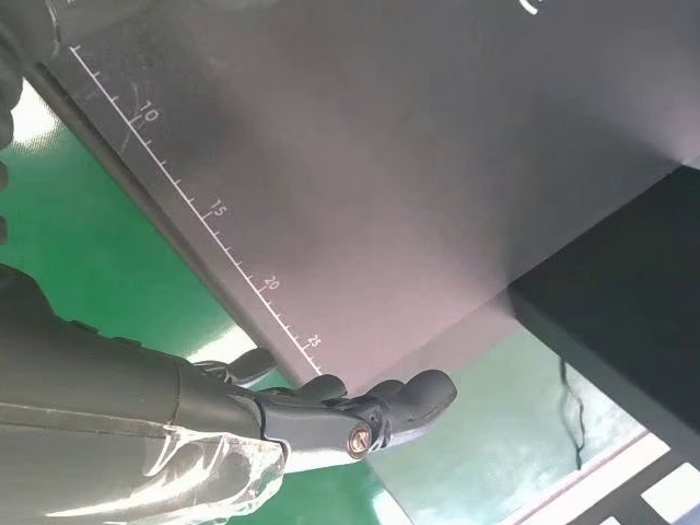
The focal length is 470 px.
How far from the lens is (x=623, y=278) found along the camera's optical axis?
25.9 cm

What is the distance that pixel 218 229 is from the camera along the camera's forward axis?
0.202 meters

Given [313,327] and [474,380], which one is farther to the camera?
[474,380]

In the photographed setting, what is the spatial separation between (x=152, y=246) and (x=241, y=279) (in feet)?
0.136

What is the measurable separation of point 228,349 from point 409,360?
110mm

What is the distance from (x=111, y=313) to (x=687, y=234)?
0.985 ft

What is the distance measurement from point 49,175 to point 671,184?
0.333 m

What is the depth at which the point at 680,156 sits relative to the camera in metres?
0.299

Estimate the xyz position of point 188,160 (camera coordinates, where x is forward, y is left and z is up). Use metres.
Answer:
(0.184, 0.064, 0.041)

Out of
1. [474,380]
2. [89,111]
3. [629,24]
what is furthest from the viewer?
[474,380]

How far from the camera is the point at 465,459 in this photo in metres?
0.408

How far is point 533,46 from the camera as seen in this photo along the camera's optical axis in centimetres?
22.6

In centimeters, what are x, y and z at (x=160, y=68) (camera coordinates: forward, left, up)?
(16.7, 6.8, 7.0)

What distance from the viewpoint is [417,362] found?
0.954 feet

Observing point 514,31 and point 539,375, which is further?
point 539,375

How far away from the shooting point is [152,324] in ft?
0.727

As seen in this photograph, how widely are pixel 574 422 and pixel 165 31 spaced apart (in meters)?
0.481

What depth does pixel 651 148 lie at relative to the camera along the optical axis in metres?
0.286

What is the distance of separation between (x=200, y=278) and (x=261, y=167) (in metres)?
0.058

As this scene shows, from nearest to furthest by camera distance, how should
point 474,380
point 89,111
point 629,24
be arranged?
point 89,111 < point 629,24 < point 474,380

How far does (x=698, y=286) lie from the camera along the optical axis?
0.782 ft

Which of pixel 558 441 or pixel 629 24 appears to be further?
pixel 558 441

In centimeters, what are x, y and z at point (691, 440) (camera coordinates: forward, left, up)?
(19.9, -14.1, -7.4)
